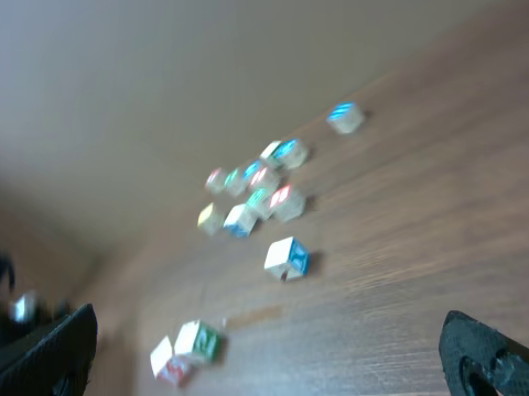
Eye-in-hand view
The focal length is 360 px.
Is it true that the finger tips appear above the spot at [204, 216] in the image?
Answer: no
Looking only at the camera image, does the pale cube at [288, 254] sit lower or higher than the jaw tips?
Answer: higher
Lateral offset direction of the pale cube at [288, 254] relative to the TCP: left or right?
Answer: right
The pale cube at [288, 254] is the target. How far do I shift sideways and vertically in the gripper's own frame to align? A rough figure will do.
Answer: 2cm right, 12cm down
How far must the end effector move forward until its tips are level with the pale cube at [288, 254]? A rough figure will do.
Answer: 22cm
